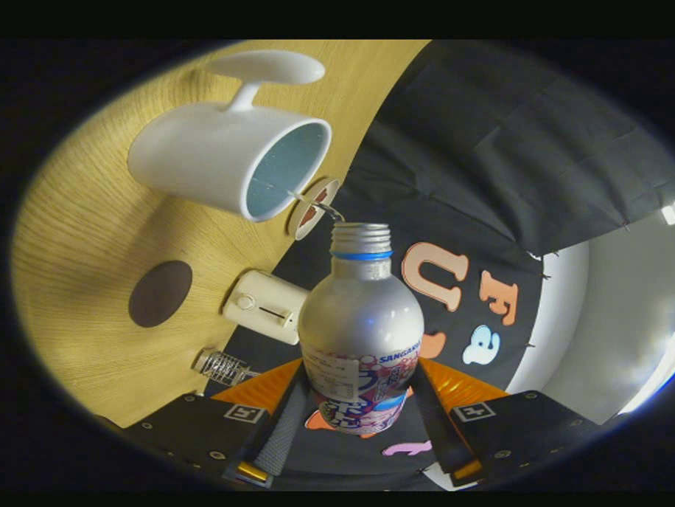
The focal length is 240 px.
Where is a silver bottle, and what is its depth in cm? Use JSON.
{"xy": [362, 312], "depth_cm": 10.0}
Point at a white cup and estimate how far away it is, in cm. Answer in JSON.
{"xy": [220, 153], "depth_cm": 6.8}
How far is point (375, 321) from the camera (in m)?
0.100
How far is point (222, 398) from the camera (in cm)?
8.7
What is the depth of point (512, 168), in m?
0.673
